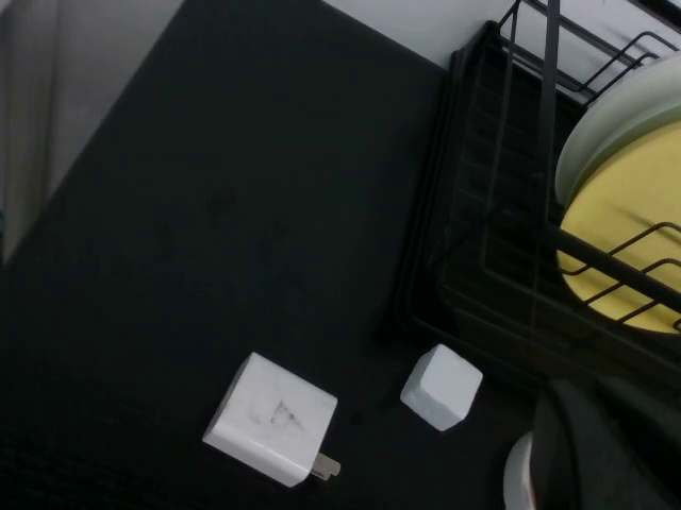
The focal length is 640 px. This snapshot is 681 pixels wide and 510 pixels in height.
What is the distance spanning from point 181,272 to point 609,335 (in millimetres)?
306

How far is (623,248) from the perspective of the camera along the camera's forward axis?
1.414 ft

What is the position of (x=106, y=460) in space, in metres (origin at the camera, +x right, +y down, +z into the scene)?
(-0.108, 0.093, 0.305)

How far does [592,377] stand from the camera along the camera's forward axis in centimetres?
44.9

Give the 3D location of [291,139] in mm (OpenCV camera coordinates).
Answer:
(-34, -93, 477)

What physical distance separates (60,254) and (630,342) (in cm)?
38.7

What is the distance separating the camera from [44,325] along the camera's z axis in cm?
32.7

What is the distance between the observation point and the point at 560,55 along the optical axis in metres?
0.62

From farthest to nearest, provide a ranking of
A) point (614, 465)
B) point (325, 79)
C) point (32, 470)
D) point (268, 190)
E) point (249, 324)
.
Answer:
point (325, 79) → point (268, 190) → point (249, 324) → point (32, 470) → point (614, 465)

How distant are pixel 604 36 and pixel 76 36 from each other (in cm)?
52.9

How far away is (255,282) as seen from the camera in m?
0.40

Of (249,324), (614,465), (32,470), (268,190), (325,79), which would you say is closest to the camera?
(614,465)

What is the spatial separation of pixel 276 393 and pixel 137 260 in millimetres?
115

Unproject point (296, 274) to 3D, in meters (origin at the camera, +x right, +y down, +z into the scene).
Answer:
(-0.026, 0.007, 0.412)

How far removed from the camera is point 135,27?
660mm

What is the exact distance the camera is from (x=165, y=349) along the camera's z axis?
1.141 feet

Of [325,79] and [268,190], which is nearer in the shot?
[268,190]

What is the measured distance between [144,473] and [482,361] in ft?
0.72

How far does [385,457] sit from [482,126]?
314 millimetres

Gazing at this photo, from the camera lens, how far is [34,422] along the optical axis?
0.987ft

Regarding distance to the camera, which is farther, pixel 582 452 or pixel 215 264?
pixel 215 264

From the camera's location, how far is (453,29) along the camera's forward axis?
1.993 ft
